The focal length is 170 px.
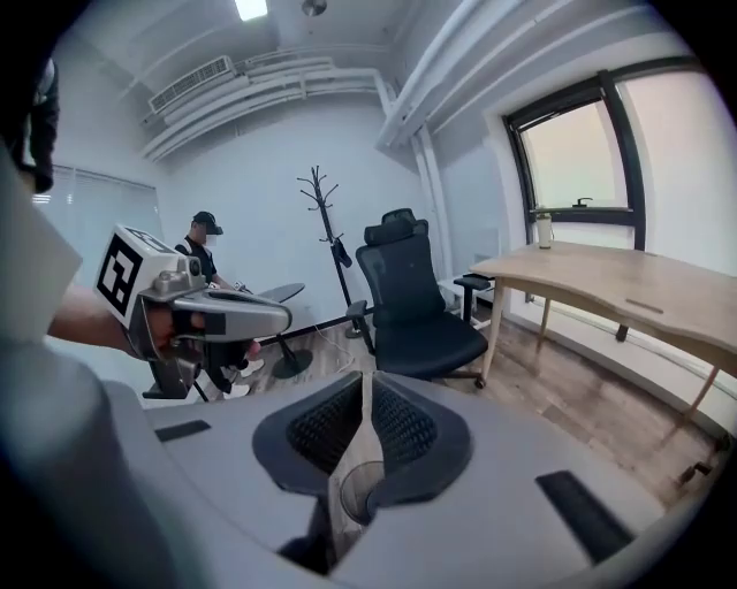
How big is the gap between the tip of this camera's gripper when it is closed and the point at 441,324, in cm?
89.2

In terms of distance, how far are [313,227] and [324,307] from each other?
0.97 m

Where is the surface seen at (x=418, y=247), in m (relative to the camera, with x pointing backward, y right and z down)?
(-1.163, 0.320, -0.286)

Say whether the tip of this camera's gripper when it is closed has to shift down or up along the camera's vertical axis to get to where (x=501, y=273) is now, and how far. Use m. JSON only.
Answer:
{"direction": "up", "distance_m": 0.119}

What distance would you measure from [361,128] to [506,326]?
2.65 meters

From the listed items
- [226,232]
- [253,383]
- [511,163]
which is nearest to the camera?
[511,163]

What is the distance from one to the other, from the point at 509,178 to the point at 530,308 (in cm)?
115.7

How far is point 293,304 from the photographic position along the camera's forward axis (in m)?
2.00

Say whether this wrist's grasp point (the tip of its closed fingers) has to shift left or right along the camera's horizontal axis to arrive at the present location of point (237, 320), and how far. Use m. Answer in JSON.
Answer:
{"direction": "left", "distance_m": 0.101}

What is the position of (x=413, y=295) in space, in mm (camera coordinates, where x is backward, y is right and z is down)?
(-1100, 268, 36)

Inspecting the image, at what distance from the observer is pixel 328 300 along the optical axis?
6.899ft

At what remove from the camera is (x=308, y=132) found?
1530mm

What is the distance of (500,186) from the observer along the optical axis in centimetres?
107.1

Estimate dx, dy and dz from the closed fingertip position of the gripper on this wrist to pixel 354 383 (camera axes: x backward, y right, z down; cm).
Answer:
(1.4, -0.3, 0.1)

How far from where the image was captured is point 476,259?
1.50m

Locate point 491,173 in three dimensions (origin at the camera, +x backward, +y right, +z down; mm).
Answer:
(-1096, 963, -943)

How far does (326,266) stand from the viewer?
1.99 m

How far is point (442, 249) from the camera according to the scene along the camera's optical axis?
181.3 centimetres

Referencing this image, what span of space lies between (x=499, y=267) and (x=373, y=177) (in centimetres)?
177.2

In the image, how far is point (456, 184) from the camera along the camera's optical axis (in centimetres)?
150.1

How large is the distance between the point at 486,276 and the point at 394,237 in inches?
27.11

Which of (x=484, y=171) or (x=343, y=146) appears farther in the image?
(x=343, y=146)

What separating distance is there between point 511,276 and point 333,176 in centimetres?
194.6

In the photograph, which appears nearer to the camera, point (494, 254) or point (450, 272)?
point (494, 254)

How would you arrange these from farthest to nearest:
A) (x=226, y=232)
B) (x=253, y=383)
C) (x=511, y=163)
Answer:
(x=226, y=232) > (x=253, y=383) > (x=511, y=163)

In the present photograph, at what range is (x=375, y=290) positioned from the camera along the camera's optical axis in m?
1.13

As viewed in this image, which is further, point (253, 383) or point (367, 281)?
point (253, 383)
